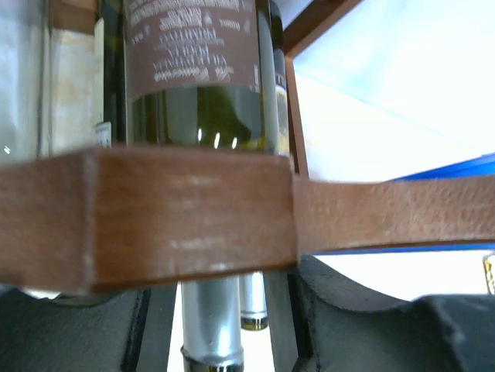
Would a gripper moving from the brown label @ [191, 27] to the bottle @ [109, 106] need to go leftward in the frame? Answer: yes
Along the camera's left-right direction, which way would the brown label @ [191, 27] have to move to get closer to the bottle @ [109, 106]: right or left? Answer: left
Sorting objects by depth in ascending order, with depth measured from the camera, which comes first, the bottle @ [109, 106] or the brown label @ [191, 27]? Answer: the brown label
